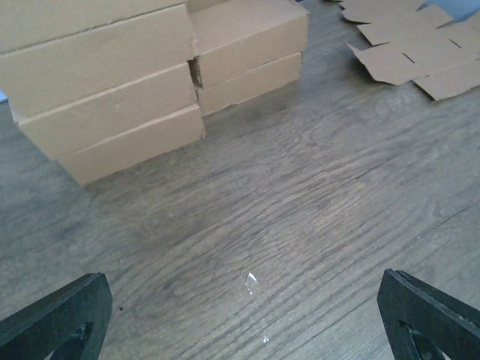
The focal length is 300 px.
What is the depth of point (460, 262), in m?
0.33
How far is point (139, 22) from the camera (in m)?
0.27
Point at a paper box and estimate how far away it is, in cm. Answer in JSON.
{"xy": [43, 76], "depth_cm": 26.1}
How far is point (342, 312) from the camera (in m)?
0.30
